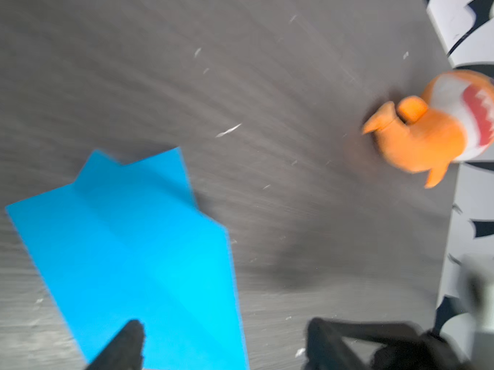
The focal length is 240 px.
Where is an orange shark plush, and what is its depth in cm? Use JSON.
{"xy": [439, 125], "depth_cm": 31.6}
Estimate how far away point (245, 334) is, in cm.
22.3
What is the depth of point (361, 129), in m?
0.313
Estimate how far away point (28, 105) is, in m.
0.123
